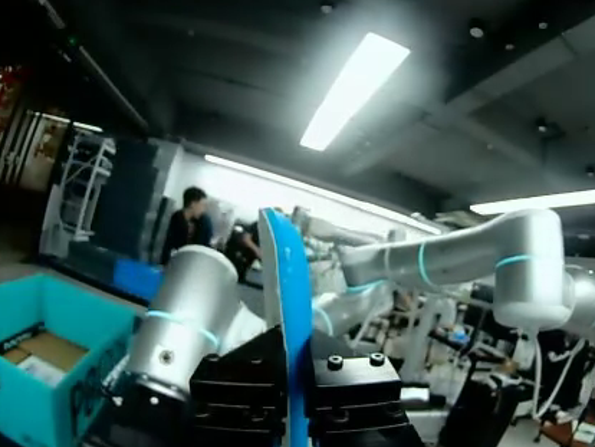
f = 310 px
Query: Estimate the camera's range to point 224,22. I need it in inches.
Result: ~90.0 inches
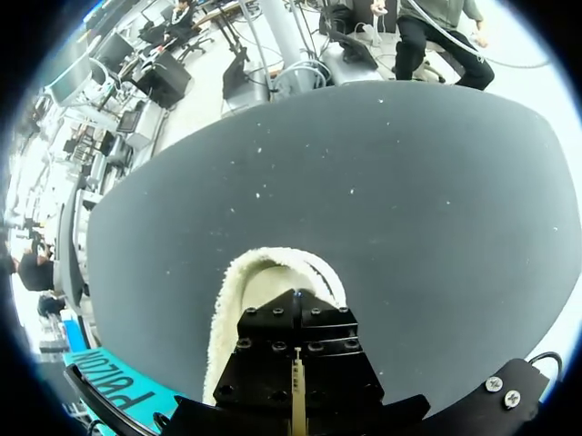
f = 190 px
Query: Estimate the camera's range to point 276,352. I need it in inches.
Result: ~2.5 inches
